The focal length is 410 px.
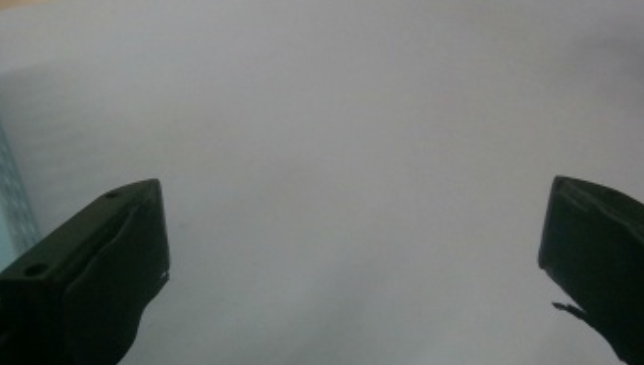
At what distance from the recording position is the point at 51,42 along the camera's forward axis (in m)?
0.297

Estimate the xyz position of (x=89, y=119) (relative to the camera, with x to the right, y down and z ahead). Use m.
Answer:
(-0.139, -0.038, 0.238)

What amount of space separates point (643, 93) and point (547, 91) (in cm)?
7.4

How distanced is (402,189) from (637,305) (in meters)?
0.149

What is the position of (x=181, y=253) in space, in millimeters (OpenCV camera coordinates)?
(-62, 31, 181)

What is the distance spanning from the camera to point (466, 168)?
23.1 cm

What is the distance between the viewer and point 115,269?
2.81 inches

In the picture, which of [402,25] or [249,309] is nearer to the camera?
[249,309]

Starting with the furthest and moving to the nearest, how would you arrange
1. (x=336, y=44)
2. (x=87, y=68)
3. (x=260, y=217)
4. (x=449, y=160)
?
(x=336, y=44) > (x=87, y=68) > (x=449, y=160) > (x=260, y=217)

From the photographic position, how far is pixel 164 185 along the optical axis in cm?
20.7

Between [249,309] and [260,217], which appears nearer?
[249,309]

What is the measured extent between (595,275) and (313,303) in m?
0.112

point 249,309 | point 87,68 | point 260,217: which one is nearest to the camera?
point 249,309

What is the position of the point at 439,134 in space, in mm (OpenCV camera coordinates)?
(72, -30, 251)

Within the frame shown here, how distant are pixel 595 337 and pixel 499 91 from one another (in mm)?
175

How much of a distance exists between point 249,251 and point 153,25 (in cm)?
23.5

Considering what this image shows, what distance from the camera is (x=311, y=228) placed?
19.6 centimetres

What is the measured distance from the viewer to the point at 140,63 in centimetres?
28.4

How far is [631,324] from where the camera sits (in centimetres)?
7.1

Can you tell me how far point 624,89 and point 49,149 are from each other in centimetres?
38.5

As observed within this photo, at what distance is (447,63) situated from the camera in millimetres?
310

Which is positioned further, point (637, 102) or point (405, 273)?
point (637, 102)

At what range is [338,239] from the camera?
0.631ft
